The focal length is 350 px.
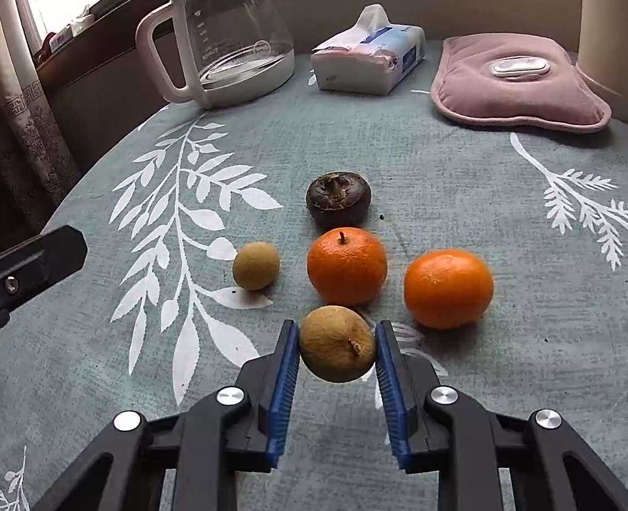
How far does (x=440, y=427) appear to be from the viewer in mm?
70

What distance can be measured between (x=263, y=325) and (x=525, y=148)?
0.740ft

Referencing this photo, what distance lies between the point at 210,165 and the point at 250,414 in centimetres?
27.1

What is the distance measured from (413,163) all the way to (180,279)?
0.183 m

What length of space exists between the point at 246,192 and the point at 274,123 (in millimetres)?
102

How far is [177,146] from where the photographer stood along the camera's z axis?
0.349 meters

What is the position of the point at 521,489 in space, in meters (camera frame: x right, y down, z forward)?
(0.045, 0.053, 0.053)

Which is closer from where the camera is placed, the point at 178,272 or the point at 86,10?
the point at 178,272

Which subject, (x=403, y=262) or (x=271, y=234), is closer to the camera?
(x=403, y=262)

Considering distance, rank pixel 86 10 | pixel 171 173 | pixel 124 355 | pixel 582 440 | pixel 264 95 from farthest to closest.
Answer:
pixel 86 10 > pixel 264 95 > pixel 171 173 > pixel 124 355 > pixel 582 440

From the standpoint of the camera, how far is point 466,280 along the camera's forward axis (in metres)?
0.135

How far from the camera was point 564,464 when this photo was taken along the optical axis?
0.049 meters

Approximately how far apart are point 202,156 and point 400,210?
0.208m

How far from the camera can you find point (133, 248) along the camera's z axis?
25.4 centimetres

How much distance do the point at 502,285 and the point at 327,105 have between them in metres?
0.253

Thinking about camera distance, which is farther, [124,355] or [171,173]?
[171,173]

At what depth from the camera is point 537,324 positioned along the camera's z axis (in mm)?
139

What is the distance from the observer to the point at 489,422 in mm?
64

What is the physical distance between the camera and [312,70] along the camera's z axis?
417 millimetres

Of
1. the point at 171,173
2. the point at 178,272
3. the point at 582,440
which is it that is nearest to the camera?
the point at 582,440

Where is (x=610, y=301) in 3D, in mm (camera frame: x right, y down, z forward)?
(156, 26, 131)

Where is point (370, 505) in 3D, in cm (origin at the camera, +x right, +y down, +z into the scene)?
(2.1, 10.0, 11.0)

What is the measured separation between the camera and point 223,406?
0.075 m
